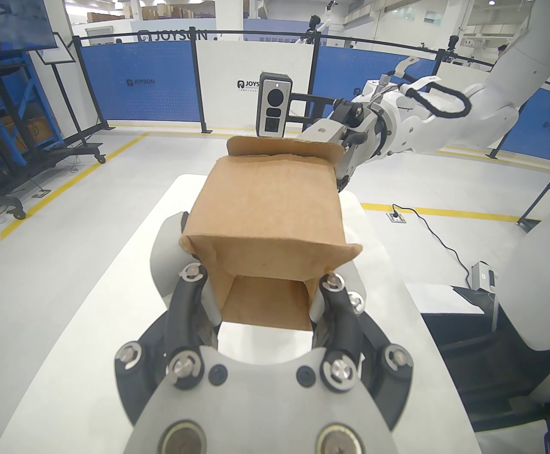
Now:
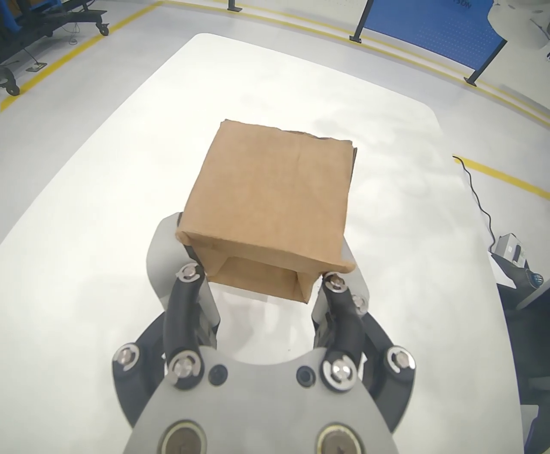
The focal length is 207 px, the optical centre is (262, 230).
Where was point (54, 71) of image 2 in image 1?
[58, 195]
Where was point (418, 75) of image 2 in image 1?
hidden
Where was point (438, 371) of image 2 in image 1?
hidden
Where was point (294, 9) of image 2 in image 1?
[252, 125]
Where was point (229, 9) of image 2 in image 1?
[203, 132]
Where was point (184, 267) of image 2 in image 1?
moved
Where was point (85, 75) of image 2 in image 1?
[86, 197]
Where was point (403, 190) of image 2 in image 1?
hidden
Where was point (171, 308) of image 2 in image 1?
on the gripper
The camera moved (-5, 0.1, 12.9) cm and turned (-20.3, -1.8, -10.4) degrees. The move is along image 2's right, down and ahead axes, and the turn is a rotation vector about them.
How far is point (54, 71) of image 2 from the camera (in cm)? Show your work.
In image 1: (58, 195)
Lens distortion: too large to triangulate
Estimated depth ≈ 129.3 cm
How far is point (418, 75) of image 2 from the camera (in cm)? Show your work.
In image 1: hidden, so can't triangulate
Estimated depth ≈ 200.5 cm
